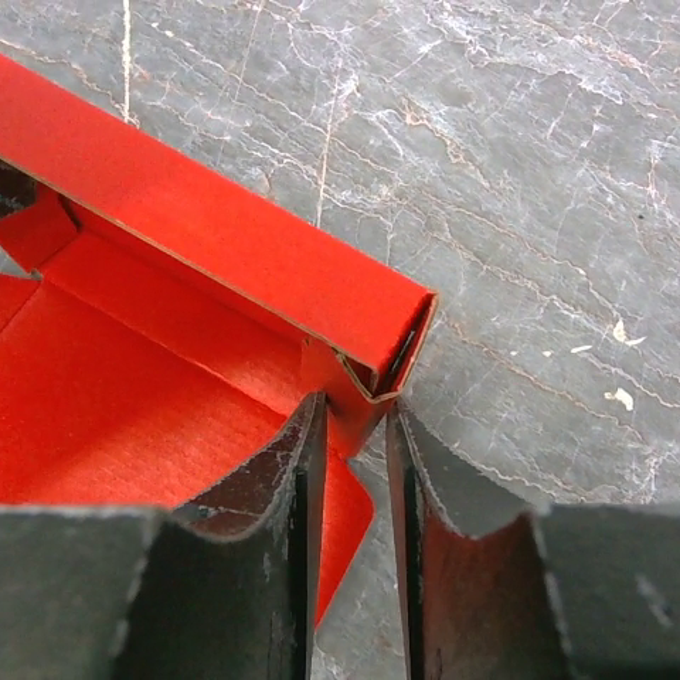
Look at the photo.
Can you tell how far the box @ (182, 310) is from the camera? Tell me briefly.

Close to 18.9 centimeters.

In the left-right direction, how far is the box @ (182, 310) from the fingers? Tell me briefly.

5.9 centimeters to the left, roughly.

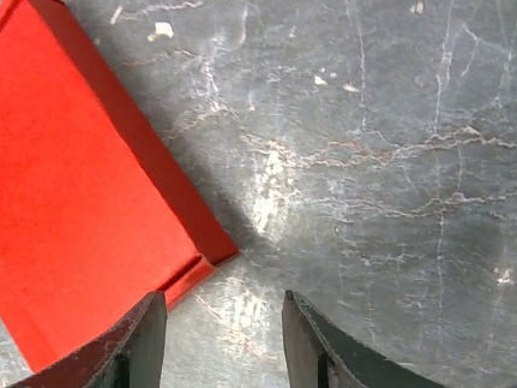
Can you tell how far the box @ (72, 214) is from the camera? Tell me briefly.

Close to 17.5 centimeters.

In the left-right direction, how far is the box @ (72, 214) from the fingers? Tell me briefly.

5.6 centimeters to the left, roughly.

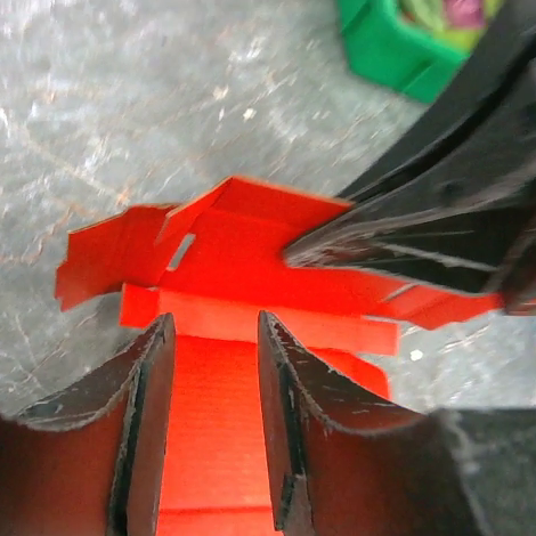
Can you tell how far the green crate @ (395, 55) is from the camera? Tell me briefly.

Close to 36.3 centimeters.

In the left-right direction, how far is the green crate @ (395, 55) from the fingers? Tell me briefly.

14.6 centimeters to the right, roughly.

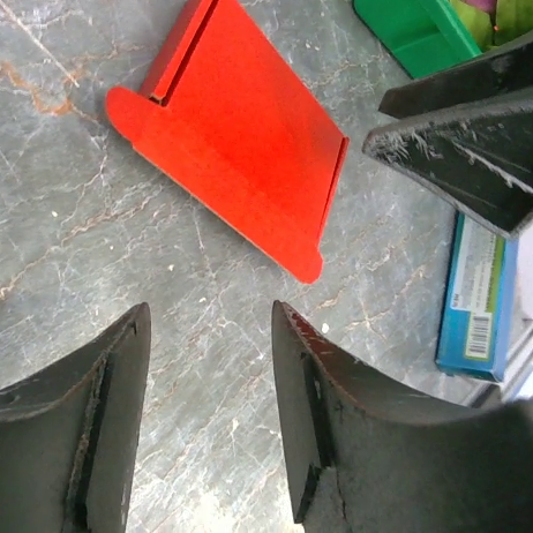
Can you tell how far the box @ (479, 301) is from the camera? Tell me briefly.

Close to 42.1 centimeters.

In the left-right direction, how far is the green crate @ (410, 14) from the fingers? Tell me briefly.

14.8 centimeters to the right, roughly.

